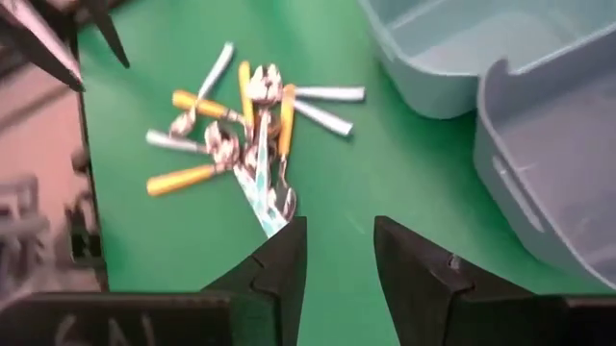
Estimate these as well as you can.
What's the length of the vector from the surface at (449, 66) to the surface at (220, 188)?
306 mm
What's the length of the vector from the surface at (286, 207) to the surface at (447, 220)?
167 mm
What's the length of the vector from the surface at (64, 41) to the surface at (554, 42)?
737 mm
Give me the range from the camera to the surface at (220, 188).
390 mm
